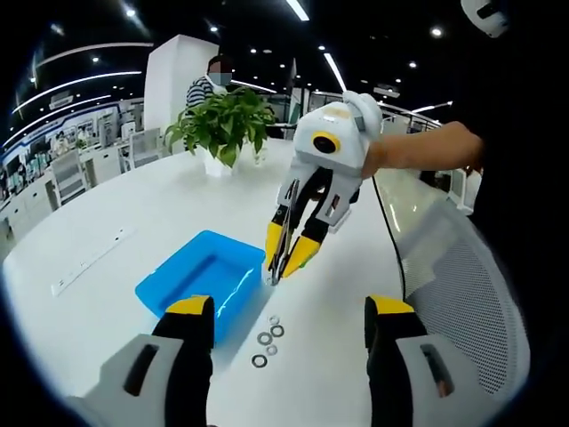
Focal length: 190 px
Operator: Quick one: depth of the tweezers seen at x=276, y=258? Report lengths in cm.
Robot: Depth: 18.7 cm.
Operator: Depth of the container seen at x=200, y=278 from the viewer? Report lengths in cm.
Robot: Estimated at 26.7 cm.
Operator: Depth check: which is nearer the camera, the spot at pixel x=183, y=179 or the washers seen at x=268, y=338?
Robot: The washers seen at x=268, y=338 is closer.
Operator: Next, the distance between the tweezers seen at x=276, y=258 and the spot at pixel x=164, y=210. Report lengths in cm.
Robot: I get 41.5 cm.
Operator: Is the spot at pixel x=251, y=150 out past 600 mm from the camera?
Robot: yes
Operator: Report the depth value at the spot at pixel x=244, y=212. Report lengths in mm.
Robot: The spot at pixel x=244, y=212 sits about 473 mm away.
